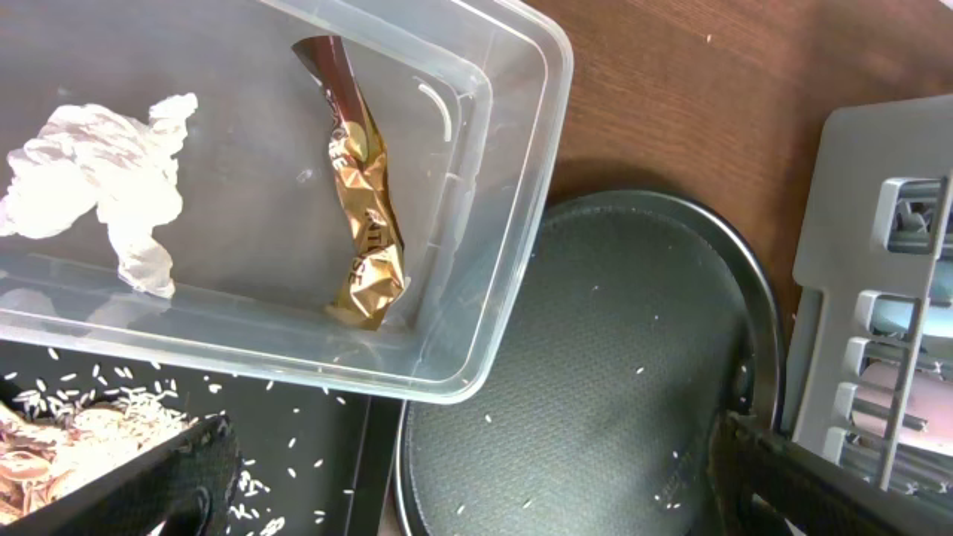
What's the spacing between the jaw tips and the white tissue?
(A) 21.7 centimeters
(B) 47.6 centimeters
A
Relative to the TCP, is the gold-brown wrapper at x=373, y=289 off to the right?
(A) No
(B) Yes
A
how much further forward from the jaw tips to the gold-brown wrapper
(A) 24.4 centimeters
(B) 17.3 centimeters
(C) 12.2 centimeters
B
